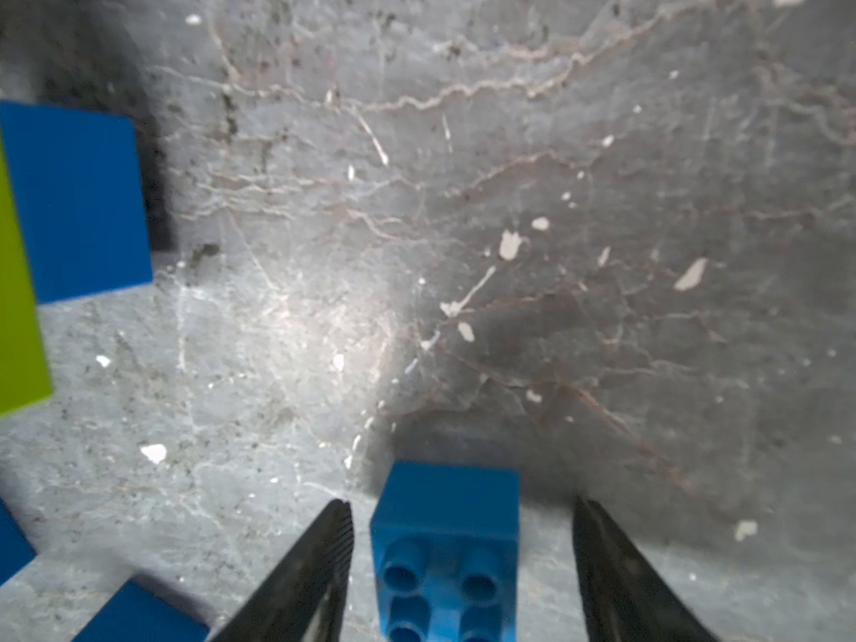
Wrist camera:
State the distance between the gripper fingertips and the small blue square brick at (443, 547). 0.5 inches
